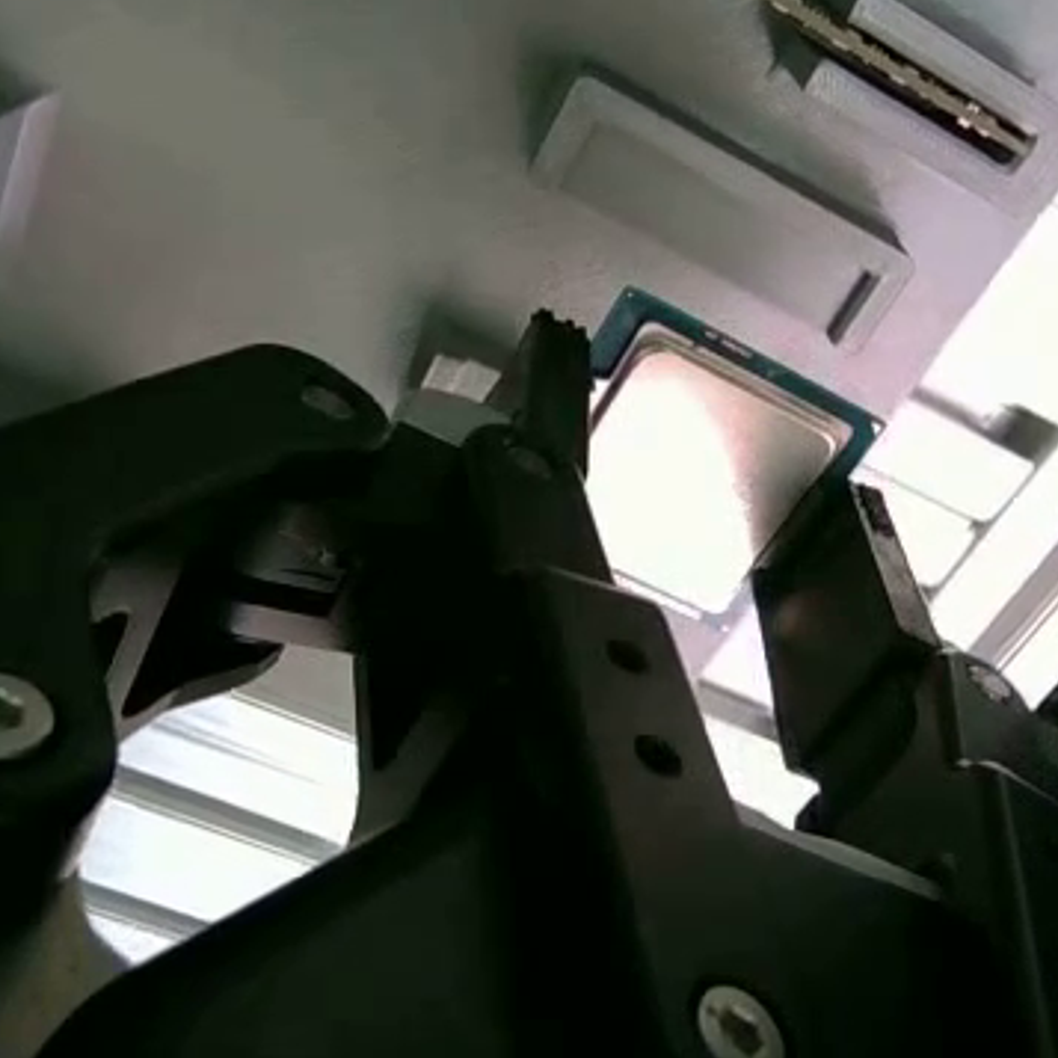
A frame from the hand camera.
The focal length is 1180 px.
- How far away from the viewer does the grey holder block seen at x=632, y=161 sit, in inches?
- Roughly 7in
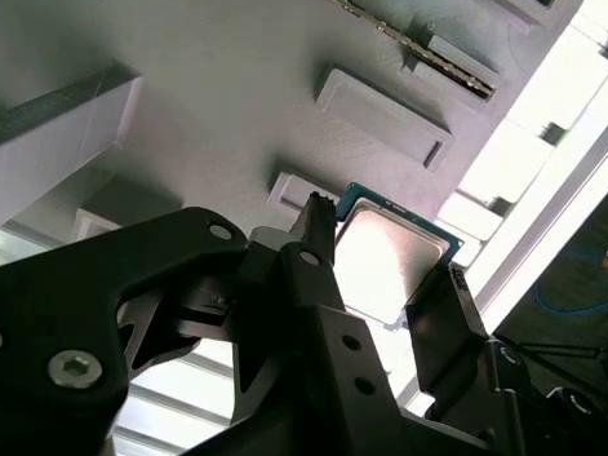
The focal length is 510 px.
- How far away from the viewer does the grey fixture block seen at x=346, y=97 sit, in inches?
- Roughly 8in
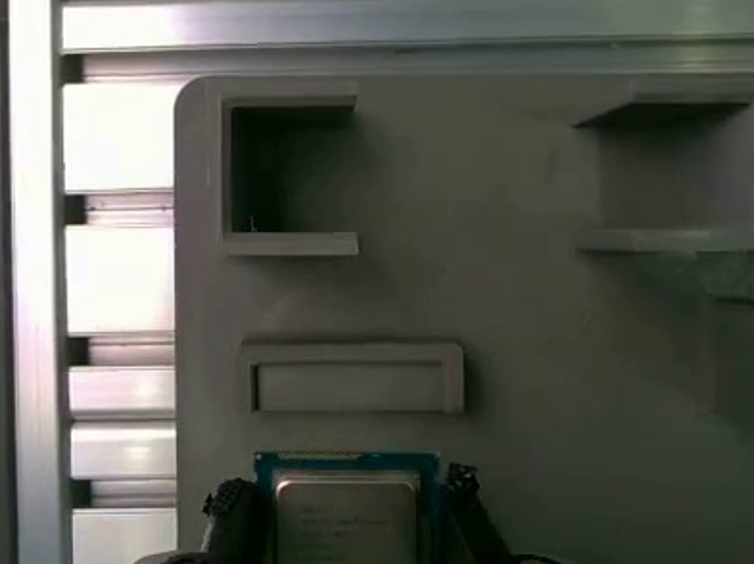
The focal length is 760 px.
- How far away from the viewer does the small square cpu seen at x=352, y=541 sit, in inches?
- Roughly 6in
